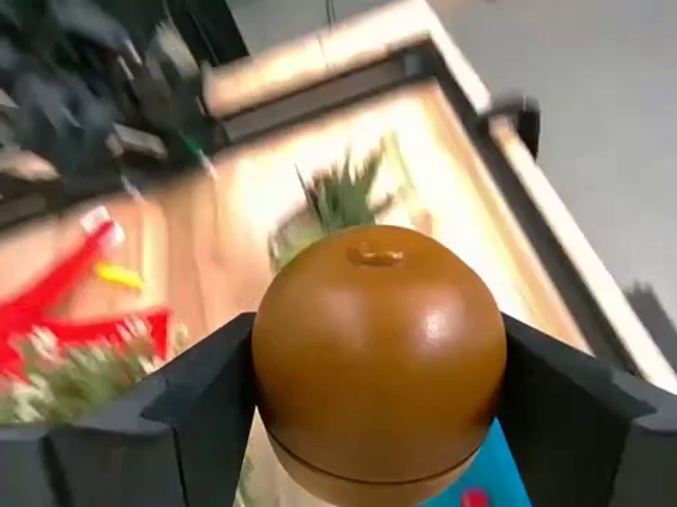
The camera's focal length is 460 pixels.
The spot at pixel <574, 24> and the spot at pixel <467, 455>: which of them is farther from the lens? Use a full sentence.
Checking the spot at pixel <574, 24> against the spot at pixel <467, 455>, the farther from the camera turns out to be the spot at pixel <574, 24>.
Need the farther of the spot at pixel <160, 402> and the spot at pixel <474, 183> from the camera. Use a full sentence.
Of the spot at pixel <160, 402> and the spot at pixel <474, 183>, the one farther from the camera is the spot at pixel <474, 183>.
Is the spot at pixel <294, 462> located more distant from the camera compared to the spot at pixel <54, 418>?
no
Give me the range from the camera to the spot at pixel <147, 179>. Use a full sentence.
Seen from the camera, the spot at pixel <147, 179> lies at a depth of 600 mm.
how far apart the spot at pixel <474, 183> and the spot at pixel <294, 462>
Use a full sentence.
The distance of the spot at pixel <474, 183> from the spot at pixel <294, 462> is about 434 mm.
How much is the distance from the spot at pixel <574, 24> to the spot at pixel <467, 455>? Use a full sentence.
A string stretched from the spot at pixel <574, 24> to the spot at pixel <467, 455> would measure 2201 mm.
